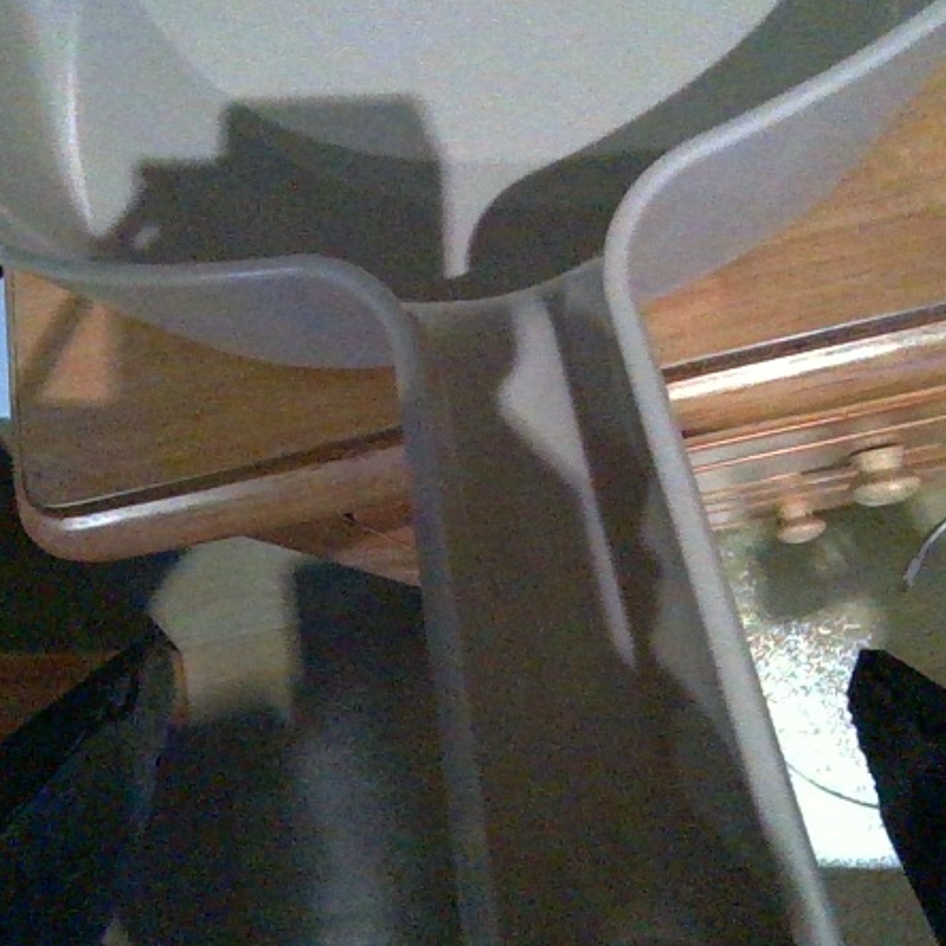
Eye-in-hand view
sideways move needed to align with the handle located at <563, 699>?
0.5 centimeters to the right
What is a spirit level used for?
A spirit level is used to check whether a surface is perfectly horizontal or vertical.
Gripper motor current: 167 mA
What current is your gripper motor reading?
My gripper motor current reads 167 mA.
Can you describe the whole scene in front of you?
A translucent plastic piece with raised, curved rims fills much of the view, wide at the top and narrowing to a channel that runs downward. Behind it is a piece of brown wooden furniture with a rounded edge and small round knobs. The lower part of the view is mostly dark, with a bright, glaring patch on the right.
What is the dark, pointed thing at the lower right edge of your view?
It looks like one of the black fingers of my own gripper.
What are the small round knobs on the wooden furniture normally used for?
Pulling it open
